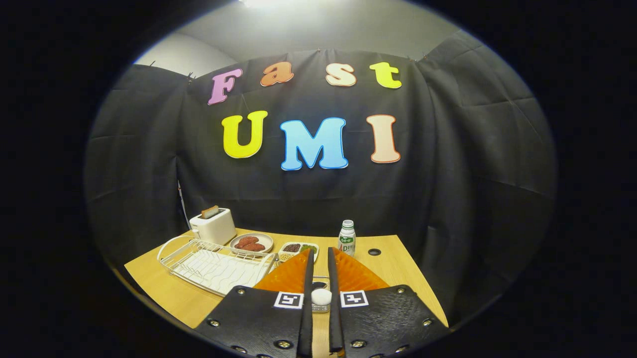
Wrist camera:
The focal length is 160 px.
Q1. How far off is the wooden table at x=393, y=271 from whoever took this picture?
Options: 459 millimeters | 754 millimeters
A1. 459 millimeters

Q2. What is the distance between the camera and the small white bottle at x=347, y=237?
Options: 1696 millimeters | 916 millimeters | 495 millimeters | 268 millimeters
A2. 495 millimeters

Q3. distance camera the white toaster at x=214, y=226
Options: 555 millimeters | 286 millimeters
A3. 555 millimeters

Q4. Can you tell me whether pixel x=429, y=166 or pixel x=193, y=221 is closer to the camera?
Options: pixel x=193, y=221 | pixel x=429, y=166
A4. pixel x=193, y=221

Q5. How far is the white toaster at x=214, y=226 located from pixel x=342, y=144?
Options: 2893 millimeters | 741 millimeters | 375 millimeters | 1464 millimeters
A5. 741 millimeters

Q6. is pixel x=264, y=125 closer than 600 millimeters to the camera
Options: Yes | No
A6. No

Q7. Between the small white bottle at x=347, y=237 and the wooden table at x=393, y=271, what's the distance?
Options: 230 millimeters | 111 millimeters
A7. 230 millimeters

Q8. Kindly provide the distance between pixel x=193, y=221 and pixel x=429, y=166.
Options: 146 millimeters | 590 millimeters | 1185 millimeters | 293 millimeters
A8. 1185 millimeters

